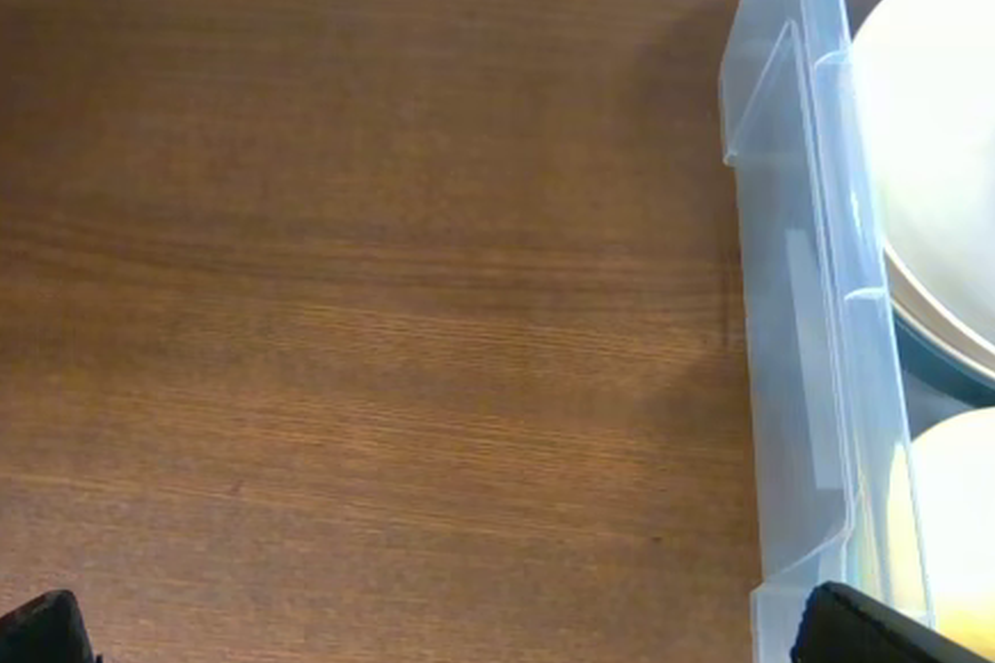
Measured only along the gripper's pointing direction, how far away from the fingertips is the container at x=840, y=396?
10.2 centimeters
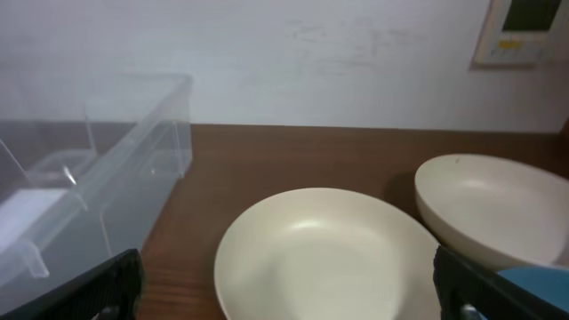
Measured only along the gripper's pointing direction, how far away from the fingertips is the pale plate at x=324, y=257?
16.7 centimeters
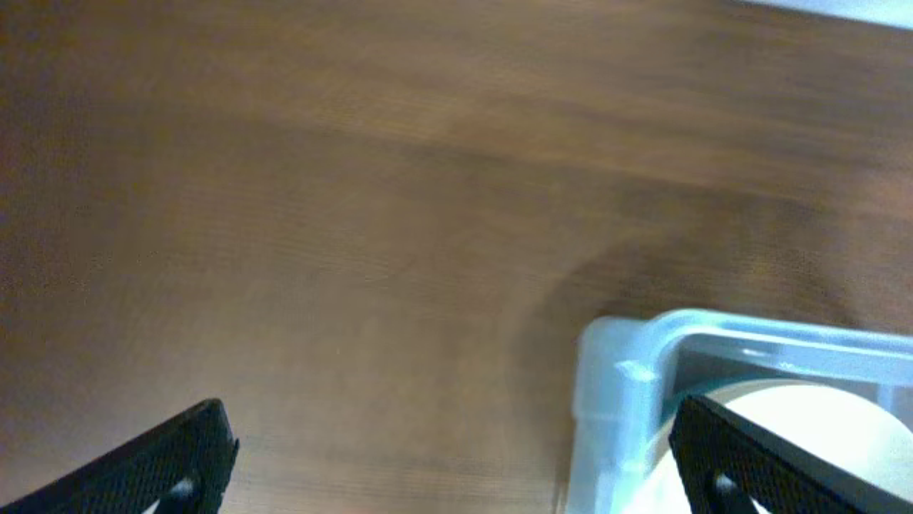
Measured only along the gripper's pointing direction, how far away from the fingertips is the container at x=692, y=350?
20.8 centimeters
